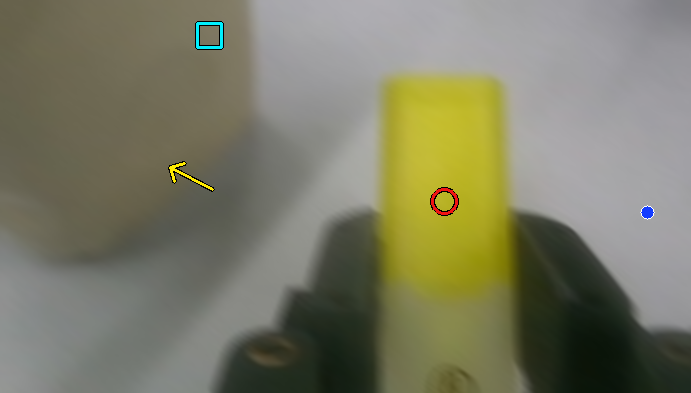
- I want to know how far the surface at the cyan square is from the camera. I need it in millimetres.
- Roughly 138 millimeters.
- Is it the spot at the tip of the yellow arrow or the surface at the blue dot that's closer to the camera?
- It's the spot at the tip of the yellow arrow.
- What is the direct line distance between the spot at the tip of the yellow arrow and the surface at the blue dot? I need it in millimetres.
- Straight line: 150 millimeters.
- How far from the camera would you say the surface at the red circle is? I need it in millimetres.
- About 84 millimeters.
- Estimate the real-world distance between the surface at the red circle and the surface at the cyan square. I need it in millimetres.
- That's roughly 81 millimeters.
